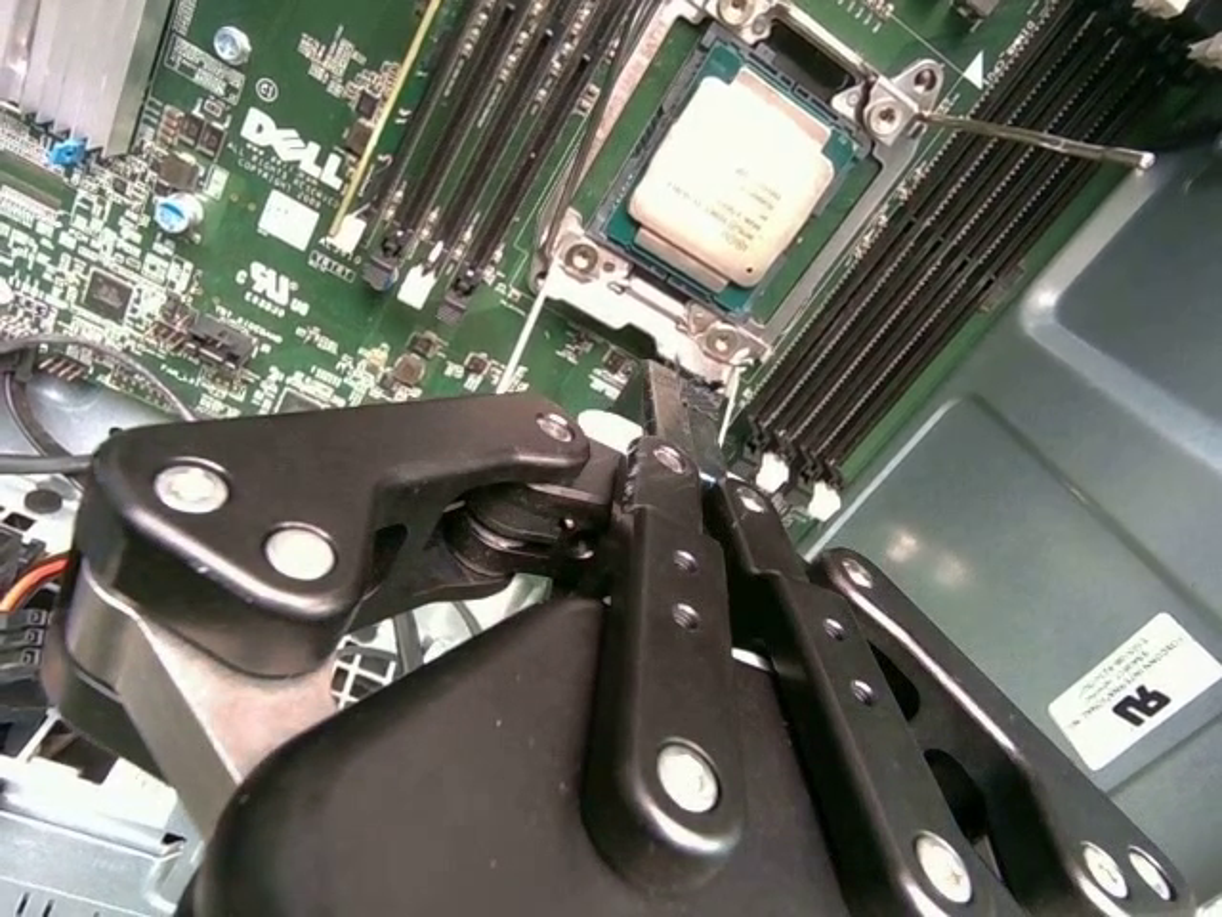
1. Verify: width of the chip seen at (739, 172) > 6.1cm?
No.
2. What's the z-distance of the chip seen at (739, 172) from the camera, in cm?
About 19.0cm.
